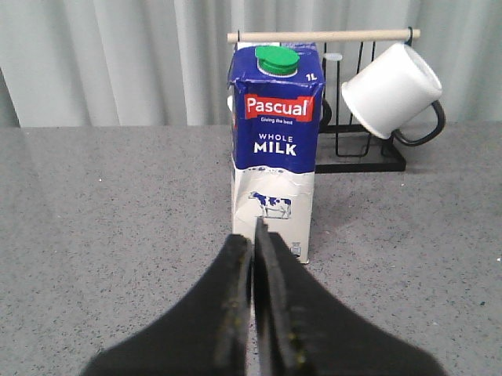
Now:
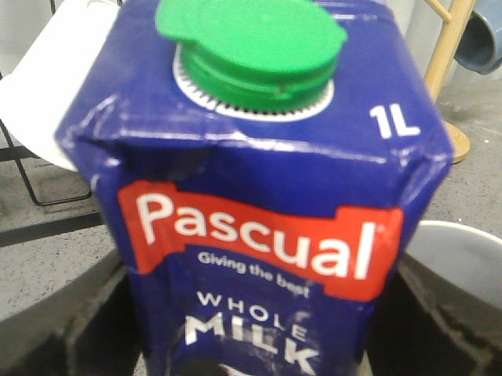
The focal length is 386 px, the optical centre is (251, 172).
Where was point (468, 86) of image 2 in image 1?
out of view
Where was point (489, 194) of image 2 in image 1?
out of view
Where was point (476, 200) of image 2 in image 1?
out of view
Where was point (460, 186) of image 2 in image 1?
out of view
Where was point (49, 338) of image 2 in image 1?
on the gripper
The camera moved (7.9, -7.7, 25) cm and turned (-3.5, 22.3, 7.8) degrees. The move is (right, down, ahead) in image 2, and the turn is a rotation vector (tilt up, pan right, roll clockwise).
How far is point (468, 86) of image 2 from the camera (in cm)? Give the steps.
Same point in image 1: out of view, so can't triangulate
Depth: about 65.7 cm
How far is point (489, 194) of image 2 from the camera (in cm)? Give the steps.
Same point in image 1: out of view, so can't triangulate
Depth: about 39.0 cm
